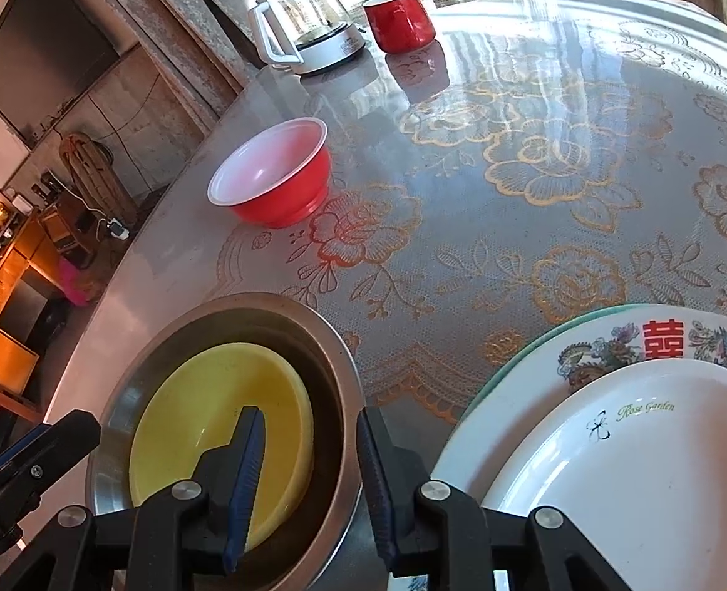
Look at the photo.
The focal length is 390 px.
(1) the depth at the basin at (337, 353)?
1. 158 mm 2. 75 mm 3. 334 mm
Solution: 1. 158 mm
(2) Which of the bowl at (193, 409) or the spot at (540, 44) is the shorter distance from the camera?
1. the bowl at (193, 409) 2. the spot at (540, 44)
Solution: 1. the bowl at (193, 409)
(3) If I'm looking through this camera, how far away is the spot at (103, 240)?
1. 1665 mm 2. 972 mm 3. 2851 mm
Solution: 1. 1665 mm
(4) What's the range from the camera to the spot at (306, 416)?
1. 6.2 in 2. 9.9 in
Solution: 1. 6.2 in
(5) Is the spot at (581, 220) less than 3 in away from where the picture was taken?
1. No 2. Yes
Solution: 1. No
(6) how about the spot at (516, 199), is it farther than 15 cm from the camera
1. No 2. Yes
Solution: 2. Yes
